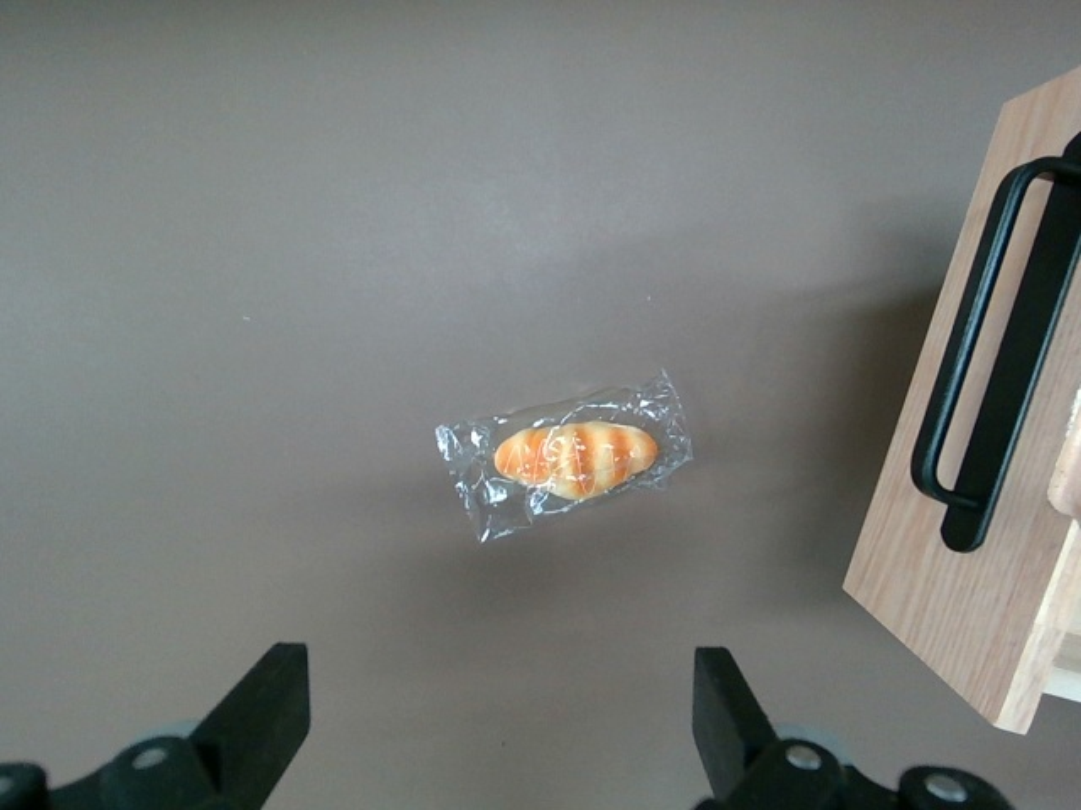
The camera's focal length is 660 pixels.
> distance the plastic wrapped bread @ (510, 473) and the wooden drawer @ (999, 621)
12.6 inches
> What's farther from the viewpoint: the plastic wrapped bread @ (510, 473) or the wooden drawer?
The plastic wrapped bread
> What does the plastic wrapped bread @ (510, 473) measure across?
3.2 inches
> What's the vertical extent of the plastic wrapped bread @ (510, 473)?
1.5 inches
